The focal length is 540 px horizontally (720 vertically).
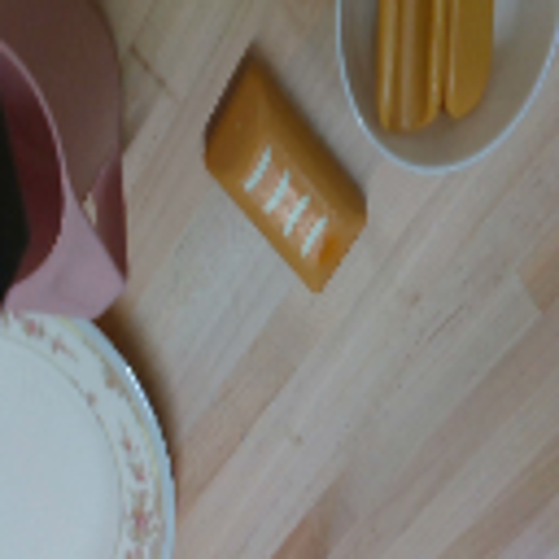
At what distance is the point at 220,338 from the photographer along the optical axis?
1.140 feet

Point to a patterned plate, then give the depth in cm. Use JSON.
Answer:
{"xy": [54, 469], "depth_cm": 36.5}

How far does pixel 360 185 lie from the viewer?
1.039ft

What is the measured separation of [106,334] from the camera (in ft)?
1.128

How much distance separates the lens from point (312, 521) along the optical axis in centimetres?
39.1

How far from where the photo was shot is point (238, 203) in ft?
0.986

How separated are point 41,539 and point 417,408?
0.884ft

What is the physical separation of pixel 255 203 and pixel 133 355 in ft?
0.389

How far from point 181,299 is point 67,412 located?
9.5 cm

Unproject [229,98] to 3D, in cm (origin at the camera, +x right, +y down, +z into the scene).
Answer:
(-2.8, -7.5, 30.2)

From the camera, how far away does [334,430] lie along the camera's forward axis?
36.7cm

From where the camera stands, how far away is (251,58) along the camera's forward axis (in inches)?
11.66

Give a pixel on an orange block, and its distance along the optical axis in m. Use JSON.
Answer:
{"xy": [286, 176], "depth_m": 0.294}

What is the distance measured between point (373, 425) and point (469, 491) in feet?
0.263

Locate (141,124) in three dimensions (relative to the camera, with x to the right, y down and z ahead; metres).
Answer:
(-0.078, -0.065, 0.307)

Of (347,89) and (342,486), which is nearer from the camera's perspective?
(347,89)

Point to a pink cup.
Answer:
[50,155]

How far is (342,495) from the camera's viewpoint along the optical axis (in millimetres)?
384
